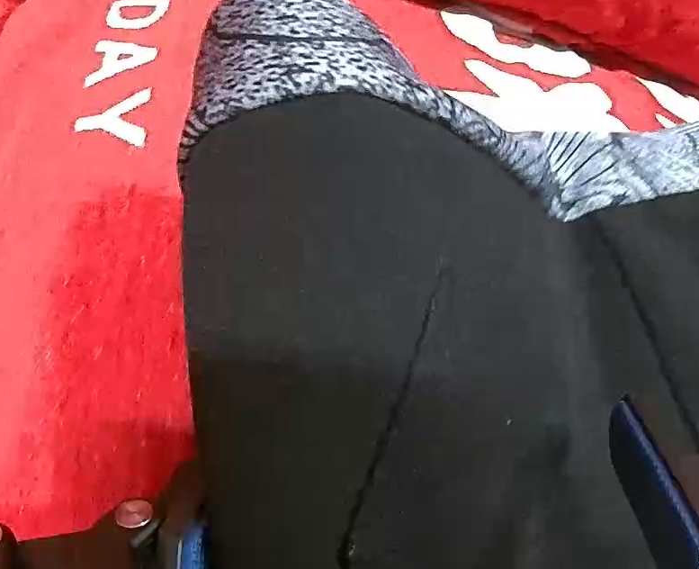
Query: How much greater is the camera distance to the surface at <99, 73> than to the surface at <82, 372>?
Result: About 2.2 in.
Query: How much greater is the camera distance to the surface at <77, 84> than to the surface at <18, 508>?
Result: About 3.0 in.
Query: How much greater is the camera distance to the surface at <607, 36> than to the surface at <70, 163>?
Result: About 6.2 in.
